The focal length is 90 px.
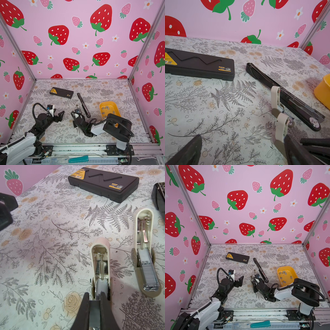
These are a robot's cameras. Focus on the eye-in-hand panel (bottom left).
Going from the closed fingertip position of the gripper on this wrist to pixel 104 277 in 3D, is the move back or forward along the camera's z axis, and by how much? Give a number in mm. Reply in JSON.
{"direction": "forward", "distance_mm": 29}

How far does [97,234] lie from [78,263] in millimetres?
72

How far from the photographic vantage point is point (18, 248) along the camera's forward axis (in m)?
0.252

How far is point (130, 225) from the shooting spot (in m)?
0.186

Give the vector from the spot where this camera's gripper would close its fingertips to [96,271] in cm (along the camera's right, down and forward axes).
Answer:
(0.7, -1.9, 2.5)

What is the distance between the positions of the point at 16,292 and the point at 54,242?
0.110m

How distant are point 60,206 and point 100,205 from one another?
0.129 metres

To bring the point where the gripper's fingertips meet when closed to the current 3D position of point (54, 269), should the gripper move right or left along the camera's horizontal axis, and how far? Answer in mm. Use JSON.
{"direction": "left", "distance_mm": 65}

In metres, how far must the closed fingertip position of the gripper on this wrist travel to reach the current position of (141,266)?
0.081

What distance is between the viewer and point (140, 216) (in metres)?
0.110

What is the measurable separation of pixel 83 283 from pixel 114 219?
14.8 centimetres

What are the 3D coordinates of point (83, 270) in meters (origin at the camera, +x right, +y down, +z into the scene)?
(0.003, 0.038, 0.167)

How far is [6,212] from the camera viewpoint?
0.085 meters

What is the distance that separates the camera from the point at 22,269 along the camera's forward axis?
211 mm

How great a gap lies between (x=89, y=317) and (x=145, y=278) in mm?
87

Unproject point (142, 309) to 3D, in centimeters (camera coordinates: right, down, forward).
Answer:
(7.8, 7.6, 11.2)

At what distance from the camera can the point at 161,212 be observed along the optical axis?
0.169 m

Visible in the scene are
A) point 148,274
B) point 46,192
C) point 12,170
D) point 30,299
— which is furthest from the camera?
point 12,170

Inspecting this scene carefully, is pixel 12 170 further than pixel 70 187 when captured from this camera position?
Yes

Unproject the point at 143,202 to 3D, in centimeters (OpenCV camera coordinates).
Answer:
(15.4, -10.6, 21.0)

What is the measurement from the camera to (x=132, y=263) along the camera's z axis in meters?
0.144

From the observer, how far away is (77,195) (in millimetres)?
313

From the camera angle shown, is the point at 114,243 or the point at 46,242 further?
the point at 46,242

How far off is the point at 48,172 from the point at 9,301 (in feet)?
2.092

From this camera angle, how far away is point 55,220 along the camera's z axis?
0.270m

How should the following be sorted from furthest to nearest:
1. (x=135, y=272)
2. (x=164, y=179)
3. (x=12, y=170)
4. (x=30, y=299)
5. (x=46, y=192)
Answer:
1. (x=12, y=170)
2. (x=46, y=192)
3. (x=164, y=179)
4. (x=30, y=299)
5. (x=135, y=272)

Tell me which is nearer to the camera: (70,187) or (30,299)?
(30,299)
